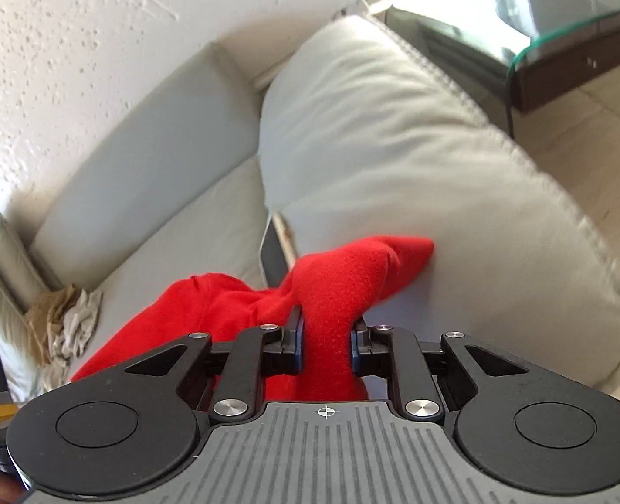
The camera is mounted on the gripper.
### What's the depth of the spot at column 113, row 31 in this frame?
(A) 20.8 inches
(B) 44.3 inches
A

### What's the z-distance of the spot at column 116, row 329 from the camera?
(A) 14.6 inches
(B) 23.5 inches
B

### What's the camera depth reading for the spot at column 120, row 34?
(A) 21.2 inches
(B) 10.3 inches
A

